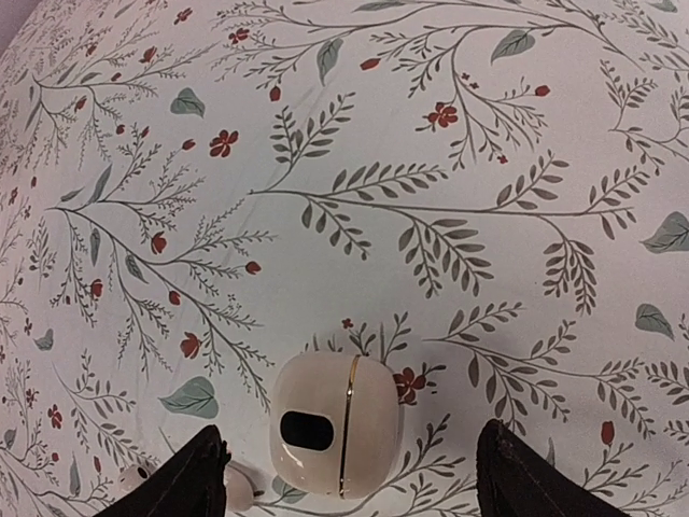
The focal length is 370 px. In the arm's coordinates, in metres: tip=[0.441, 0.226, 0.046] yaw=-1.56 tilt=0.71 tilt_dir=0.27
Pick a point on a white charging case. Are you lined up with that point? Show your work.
White charging case: at (336, 408)
Going straight down, the gripper lands at: (360, 432)
Error right in the picture ~ -0.007 m
Error up in the picture ~ 0.008 m
Picture right, in the arm's axes = (cos(yaw), sin(yaw)) = (cos(-1.56), sin(-1.56)) = (0.011, -1.000)
Picture up, in the arm's axes = (-sin(yaw), cos(yaw)) = (1.000, 0.011)
Move = error right * picture right + error up * picture up = -0.007 * (0.011, -1.000) + 0.008 * (1.000, 0.011) = (0.008, 0.007) m
New position = tip + move = (0.441, 0.226) + (0.008, 0.007) = (0.449, 0.233) m
Length of the move = sqrt(0.008**2 + 0.007**2) = 0.011 m
Lined up (within 0.02 m)? 0.011 < 0.02, so yes
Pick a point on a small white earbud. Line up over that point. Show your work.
Small white earbud: at (135, 474)
Going straight down, the gripper lands at: (360, 432)
Error right in the picture ~ -0.115 m
Error up in the picture ~ -0.040 m
Picture right, in the arm's axes = (cos(yaw), sin(yaw)) = (cos(-1.56), sin(-1.56)) = (0.011, -1.000)
Picture up, in the arm's axes = (-sin(yaw), cos(yaw)) = (1.000, 0.011)
Move = error right * picture right + error up * picture up = -0.115 * (0.011, -1.000) + (-0.040) * (1.000, 0.011) = (-0.041, 0.115) m
New position = tip + move = (0.441, 0.226) + (-0.041, 0.115) = (0.400, 0.341) m
Length of the move = sqrt((-0.041)**2 + 0.115**2) = 0.122 m
Lined up to begin with (within 0.02 m)? 0.122 >= 0.02, so no
